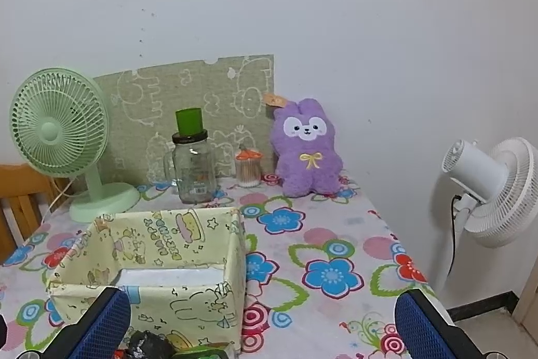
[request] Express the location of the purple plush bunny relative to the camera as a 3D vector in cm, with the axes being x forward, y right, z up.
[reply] [62.4, 9.4, 7.1]
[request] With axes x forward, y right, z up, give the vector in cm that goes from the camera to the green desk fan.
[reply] [46.5, -35.8, 15.8]
